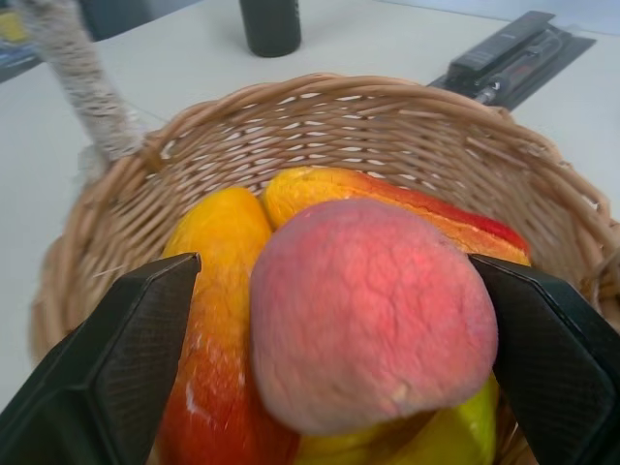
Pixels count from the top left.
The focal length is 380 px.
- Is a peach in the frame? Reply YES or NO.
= YES
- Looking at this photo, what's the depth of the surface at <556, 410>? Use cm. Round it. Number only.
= 7
